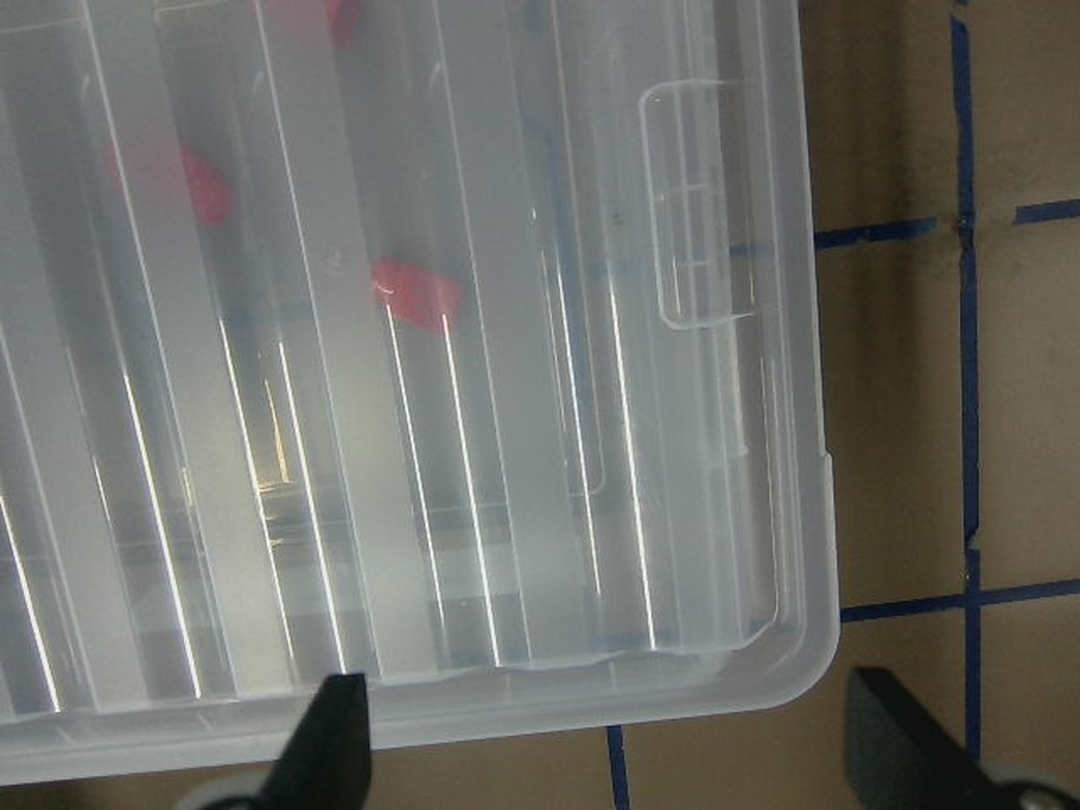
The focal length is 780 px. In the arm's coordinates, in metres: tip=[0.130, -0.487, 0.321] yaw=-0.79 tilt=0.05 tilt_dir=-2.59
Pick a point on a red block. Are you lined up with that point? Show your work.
Red block: pixel (417, 296)
Going straight down, the gripper lands at: (570, 427)
Offset right in the image ≈ -0.074 m
Offset up in the image ≈ 0.082 m
Image right, in the arm's axes = (cos(yaw), sin(yaw)) = (cos(-0.79), sin(-0.79)) = (0.704, -0.710)
Image up, in the arm's axes = (-sin(yaw), cos(yaw)) = (0.710, 0.704)
Move = offset right × image right + offset up × image up = -0.074 × (0.704, -0.710) + 0.082 × (0.710, 0.704) = (0.006, 0.110) m
Target = tip + move = (0.130, -0.487) + (0.006, 0.110) = (0.136, -0.377) m
Distance to move = √(0.006² + 0.110²) = 0.110 m
Lined up (within 0.02 m)? 0.110 ≥ 0.02, so no
